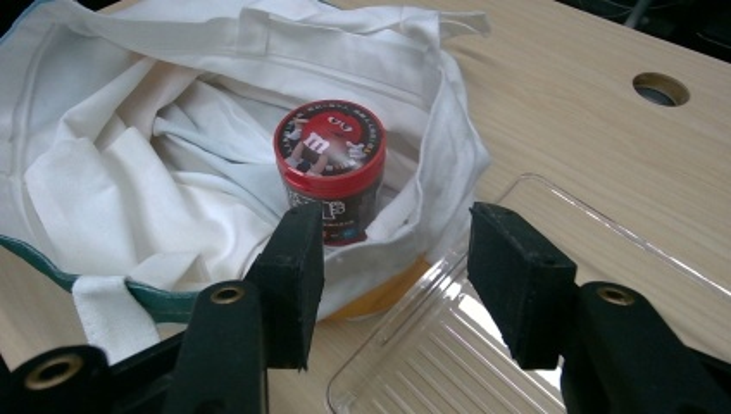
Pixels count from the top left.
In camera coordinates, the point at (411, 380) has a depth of 8.5 inches.
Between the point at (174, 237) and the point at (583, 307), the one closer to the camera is the point at (583, 307).
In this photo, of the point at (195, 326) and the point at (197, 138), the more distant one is the point at (197, 138).
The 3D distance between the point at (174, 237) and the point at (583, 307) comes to 9.5 inches.
